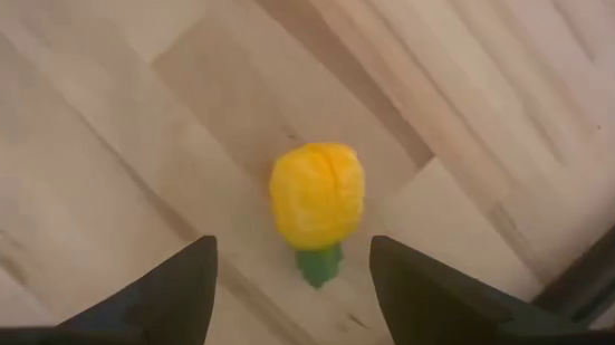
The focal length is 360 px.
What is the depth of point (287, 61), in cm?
21.4
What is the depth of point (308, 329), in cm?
23.3
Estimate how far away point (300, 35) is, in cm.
21.3
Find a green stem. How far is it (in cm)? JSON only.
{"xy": [319, 266], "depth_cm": 19.4}
